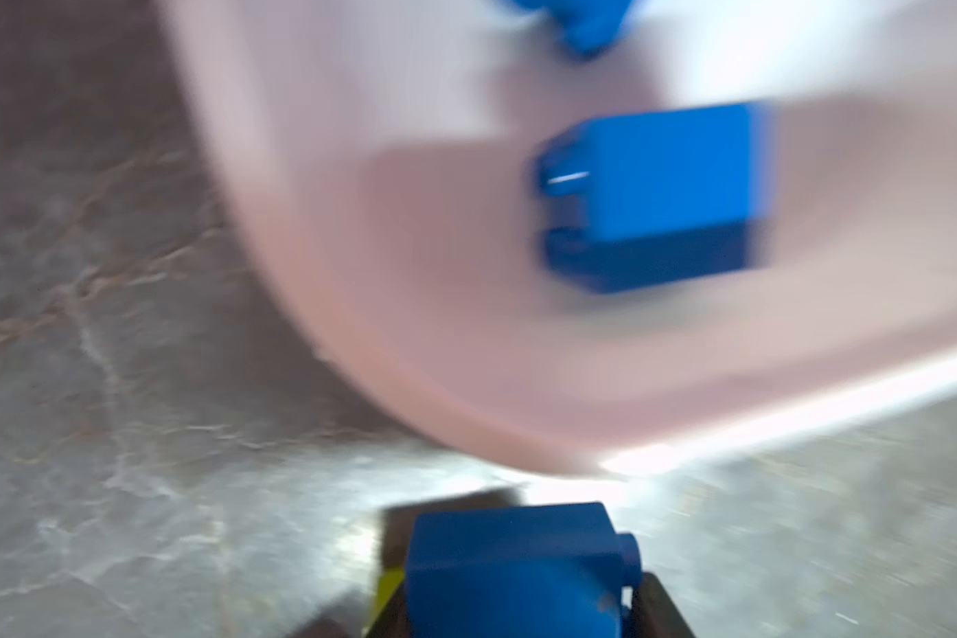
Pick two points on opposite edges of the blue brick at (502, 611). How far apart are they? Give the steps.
Actual size ~ 3.8 cm
Opposite edges: (409, 620), (621, 601)
Apparent size = sqrt((621 - 409)**2 + (620 - 601)**2) = 213 px
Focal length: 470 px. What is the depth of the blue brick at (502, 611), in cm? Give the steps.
Depth = focal length * actual size / apparent size = 470 * 3.8 / 213 = 8.4 cm
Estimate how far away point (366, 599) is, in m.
0.133
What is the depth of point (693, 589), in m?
0.162
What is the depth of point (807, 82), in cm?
12.9
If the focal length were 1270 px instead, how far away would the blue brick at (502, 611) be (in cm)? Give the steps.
Depth = focal length * actual size / apparent size = 1270 * 3.8 / 213 = 22.7 cm
